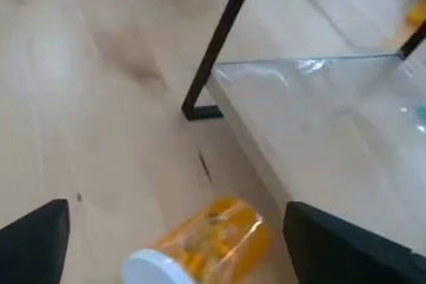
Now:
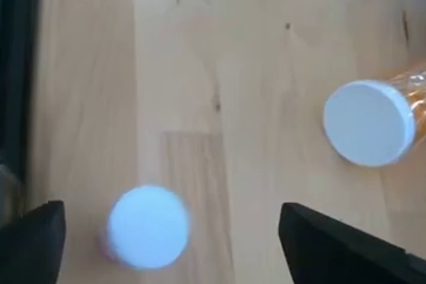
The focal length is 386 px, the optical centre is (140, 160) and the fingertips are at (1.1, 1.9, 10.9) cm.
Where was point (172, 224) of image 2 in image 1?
out of view
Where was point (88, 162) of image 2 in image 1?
out of view
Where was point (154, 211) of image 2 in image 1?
out of view
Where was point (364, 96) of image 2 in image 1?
[148, 272]
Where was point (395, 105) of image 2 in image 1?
out of view
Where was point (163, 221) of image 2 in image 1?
out of view
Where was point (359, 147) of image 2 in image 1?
out of view
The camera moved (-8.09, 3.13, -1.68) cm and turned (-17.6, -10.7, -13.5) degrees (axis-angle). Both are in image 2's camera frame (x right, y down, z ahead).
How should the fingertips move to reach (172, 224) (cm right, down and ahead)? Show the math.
Same point in image 1: out of view, so can't triangulate
Depth by eye ≈ 12.6 cm
Right of the camera = (x - centre x) × depth / focal length = (172 - 140) × 12.6 / 386 = 1.0 cm
Down from the camera = (y - centre y) × depth / focal length = (224 - 160) × 12.6 / 386 = 2.1 cm
Offset = (right, down, depth) - fingertips = (1.0, 2.1, 12.6) - (1.1, 1.9, 10.9) = (-0.1, 0.2, 1.7) cm
Would the fingertips close on that exact spot? maybe
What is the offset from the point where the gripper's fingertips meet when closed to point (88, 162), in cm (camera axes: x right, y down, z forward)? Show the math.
Same point in image 1: out of view, so can't triangulate
Depth by eye ≈ 19.1 cm
Right of the camera = (x - centre x) × depth / focal length = (88 - 140) × 19.1 / 386 = -2.6 cm
Down from the camera = (y - centre y) × depth / focal length = (162 - 160) × 19.1 / 386 = 0.1 cm
Offset = (right, down, depth) - fingertips = (-2.6, 0.1, 19.1) - (1.1, 1.9, 10.9) = (-3.7, -1.8, 8.2) cm
Would the fingertips close on that exact spot? no
